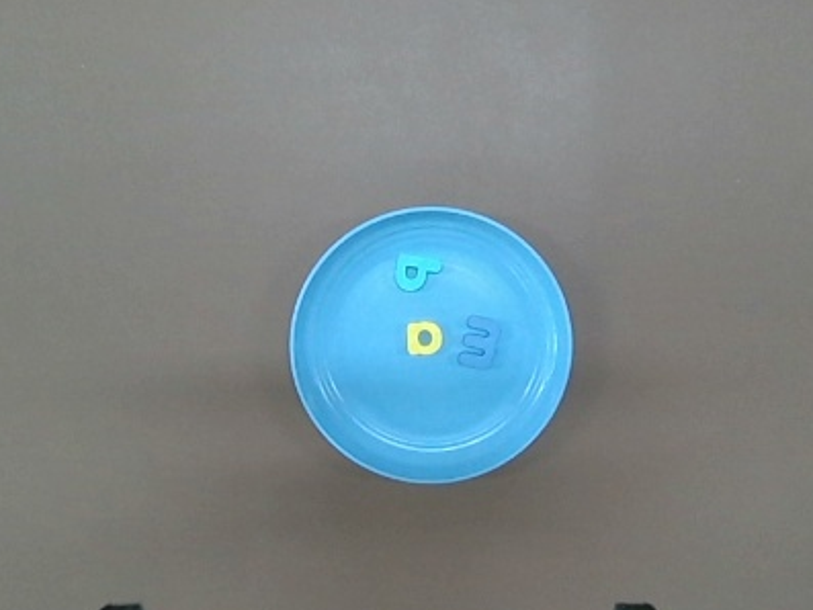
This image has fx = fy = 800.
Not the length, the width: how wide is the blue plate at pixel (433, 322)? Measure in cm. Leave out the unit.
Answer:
20
